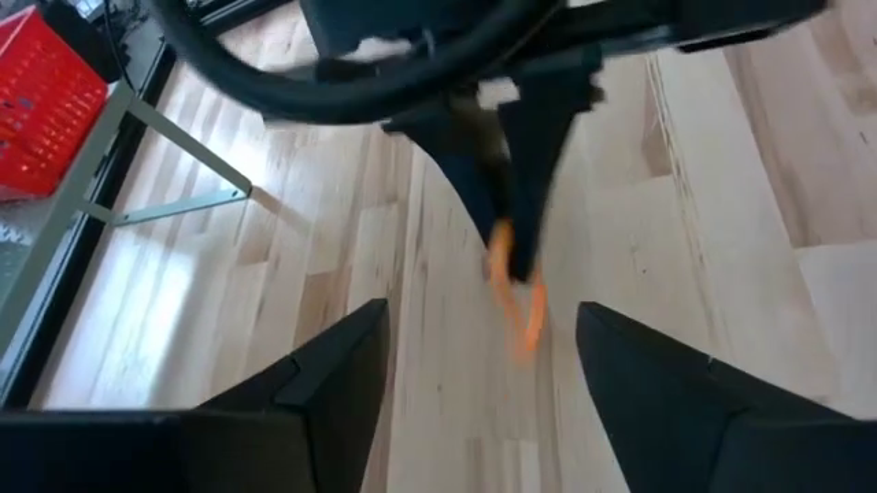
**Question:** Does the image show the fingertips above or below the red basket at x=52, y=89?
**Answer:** below

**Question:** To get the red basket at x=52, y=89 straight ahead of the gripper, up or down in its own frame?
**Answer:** up

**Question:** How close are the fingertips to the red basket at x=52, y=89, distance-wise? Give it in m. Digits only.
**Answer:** 0.329

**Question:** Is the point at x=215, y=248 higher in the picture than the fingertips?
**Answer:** yes

